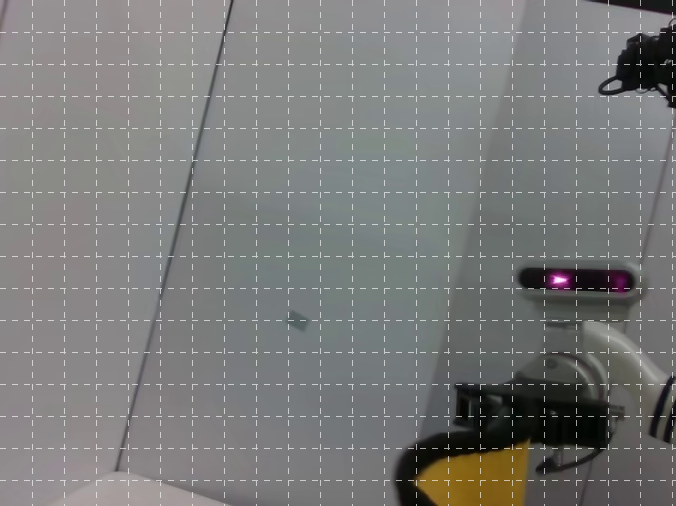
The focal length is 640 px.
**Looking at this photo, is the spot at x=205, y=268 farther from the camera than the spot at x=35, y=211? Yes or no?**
Yes

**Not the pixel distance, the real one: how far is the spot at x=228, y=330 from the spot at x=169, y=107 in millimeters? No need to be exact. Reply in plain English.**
The spot at x=228, y=330 and the spot at x=169, y=107 are 308 mm apart.

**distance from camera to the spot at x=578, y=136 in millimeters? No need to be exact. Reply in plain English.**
The spot at x=578, y=136 is at a depth of 1223 mm.

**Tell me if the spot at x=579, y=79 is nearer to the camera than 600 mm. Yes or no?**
No

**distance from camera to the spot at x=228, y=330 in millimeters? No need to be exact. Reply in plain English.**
The distance between the camera and the spot at x=228, y=330 comes out to 891 mm.

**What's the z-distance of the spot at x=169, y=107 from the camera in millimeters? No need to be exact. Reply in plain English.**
Looking through the camera, the spot at x=169, y=107 is about 806 mm away.

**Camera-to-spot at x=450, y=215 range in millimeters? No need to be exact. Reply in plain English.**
From where the picture was taken, the spot at x=450, y=215 is about 905 mm away.

